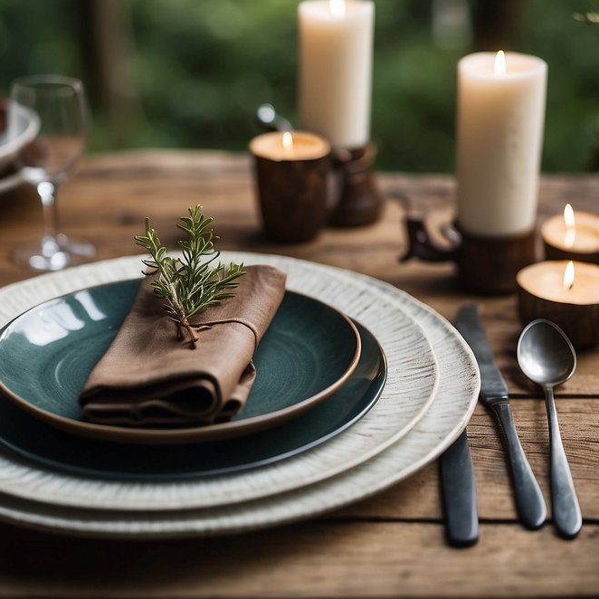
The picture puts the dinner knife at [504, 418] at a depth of 746 mm.
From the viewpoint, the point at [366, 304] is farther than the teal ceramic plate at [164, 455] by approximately 136 mm.
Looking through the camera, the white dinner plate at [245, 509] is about 640 mm away.
